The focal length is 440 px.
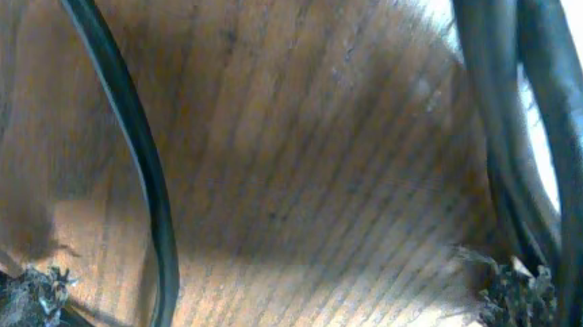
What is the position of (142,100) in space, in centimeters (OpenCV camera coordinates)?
(-2.9, -1.2, 8.2)

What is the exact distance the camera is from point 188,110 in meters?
0.083

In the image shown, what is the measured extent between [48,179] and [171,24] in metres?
0.048

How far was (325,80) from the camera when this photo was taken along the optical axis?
7.7 centimetres

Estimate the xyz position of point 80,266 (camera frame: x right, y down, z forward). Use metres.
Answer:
(-0.054, 0.027, 0.109)

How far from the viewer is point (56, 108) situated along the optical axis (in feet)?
0.278

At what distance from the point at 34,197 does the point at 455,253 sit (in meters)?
0.095

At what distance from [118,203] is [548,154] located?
86 mm

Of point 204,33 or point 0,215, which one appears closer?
point 204,33

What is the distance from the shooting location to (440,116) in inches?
3.12

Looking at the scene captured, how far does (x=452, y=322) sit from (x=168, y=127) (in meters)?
0.080

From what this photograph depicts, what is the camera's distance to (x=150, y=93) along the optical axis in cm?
8.1

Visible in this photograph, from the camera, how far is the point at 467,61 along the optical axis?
2.89 inches

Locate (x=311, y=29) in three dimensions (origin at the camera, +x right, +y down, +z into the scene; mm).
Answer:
(3, -22, 73)

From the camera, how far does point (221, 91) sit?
80 millimetres

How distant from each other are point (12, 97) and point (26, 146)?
1.1cm

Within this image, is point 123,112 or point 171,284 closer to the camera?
point 123,112

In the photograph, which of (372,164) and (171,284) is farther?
(171,284)

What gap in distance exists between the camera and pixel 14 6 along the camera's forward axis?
7.4 cm

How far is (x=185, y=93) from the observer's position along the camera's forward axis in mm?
81
